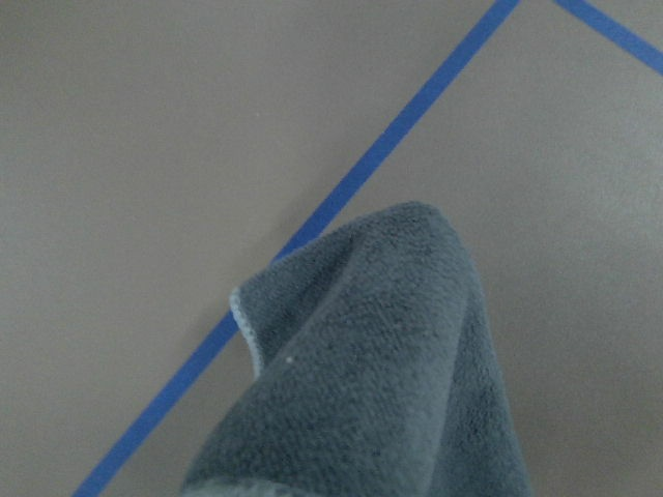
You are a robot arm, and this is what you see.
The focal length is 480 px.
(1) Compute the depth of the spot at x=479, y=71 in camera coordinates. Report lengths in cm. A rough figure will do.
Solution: 25
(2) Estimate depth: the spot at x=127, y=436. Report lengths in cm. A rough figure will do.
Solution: 23
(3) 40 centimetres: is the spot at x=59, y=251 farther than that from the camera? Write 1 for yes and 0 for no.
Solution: 0
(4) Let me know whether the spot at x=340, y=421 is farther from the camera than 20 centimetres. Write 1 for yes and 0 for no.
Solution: 0
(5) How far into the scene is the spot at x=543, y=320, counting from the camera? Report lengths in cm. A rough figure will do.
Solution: 23
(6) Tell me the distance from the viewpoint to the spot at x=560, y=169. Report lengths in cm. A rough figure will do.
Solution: 24
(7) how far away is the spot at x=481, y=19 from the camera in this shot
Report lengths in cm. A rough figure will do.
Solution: 25
